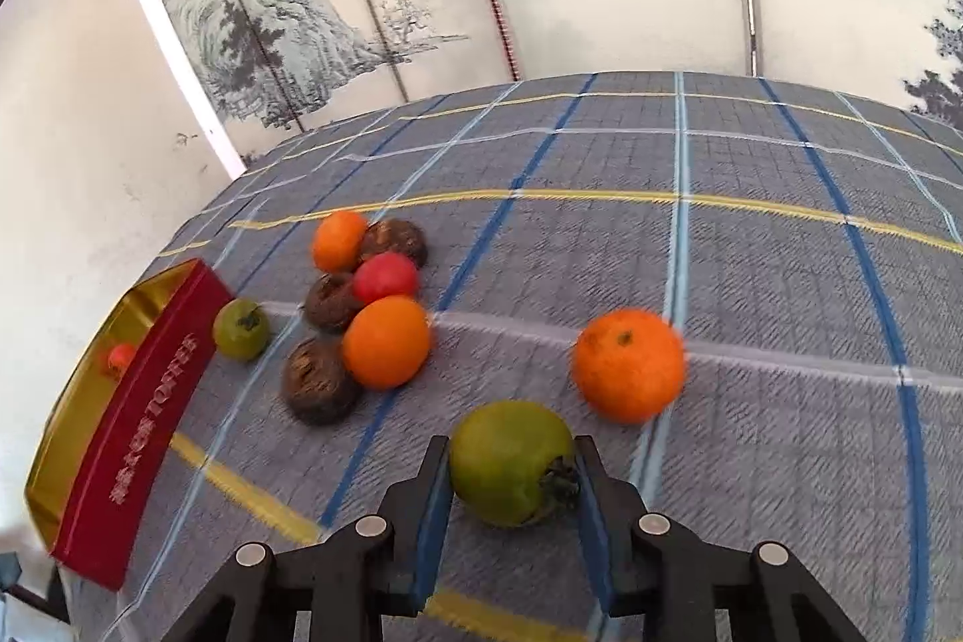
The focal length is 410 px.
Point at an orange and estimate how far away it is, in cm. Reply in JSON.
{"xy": [629, 363], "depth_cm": 11.8}
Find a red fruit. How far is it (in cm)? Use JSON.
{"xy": [389, 274], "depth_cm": 18.6}
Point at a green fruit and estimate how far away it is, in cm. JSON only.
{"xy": [511, 450], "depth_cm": 10.1}
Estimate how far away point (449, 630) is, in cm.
10.0
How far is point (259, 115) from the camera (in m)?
1.19
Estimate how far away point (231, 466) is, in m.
0.16
